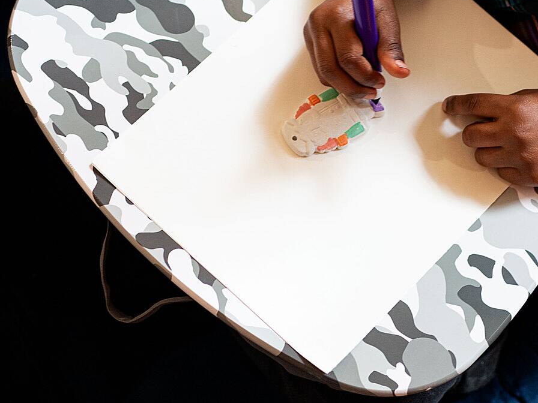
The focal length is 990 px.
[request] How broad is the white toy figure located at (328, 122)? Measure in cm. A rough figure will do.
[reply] 4 centimeters
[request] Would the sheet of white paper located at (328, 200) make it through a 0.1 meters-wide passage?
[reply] no
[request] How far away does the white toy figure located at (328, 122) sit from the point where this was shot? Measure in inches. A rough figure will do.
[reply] 27 inches
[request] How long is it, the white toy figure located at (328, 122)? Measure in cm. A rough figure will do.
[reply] 7 centimeters
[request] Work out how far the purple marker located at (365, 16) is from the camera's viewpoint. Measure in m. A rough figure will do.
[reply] 0.65 meters
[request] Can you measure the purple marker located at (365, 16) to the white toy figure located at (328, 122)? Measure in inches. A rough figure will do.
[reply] 3 inches
